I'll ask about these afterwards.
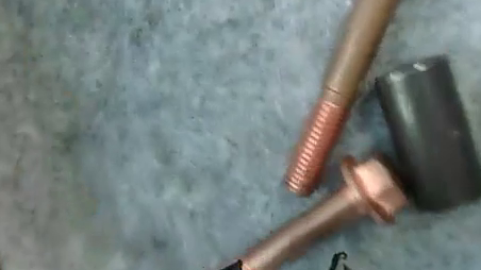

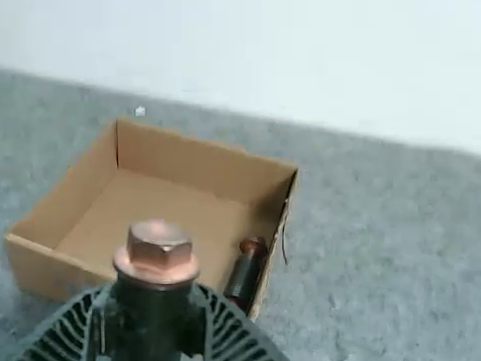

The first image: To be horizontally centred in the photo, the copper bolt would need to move left.
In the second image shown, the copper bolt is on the left.
